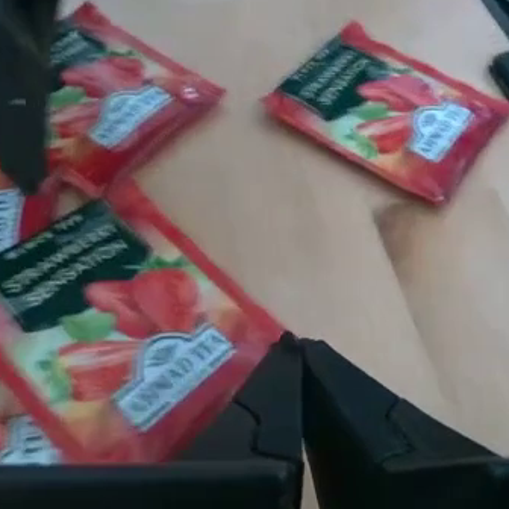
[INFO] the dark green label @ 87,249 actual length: 3.9 cm
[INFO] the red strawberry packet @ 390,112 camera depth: 17.9 cm
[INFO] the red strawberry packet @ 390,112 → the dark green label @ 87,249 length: 11.7 cm
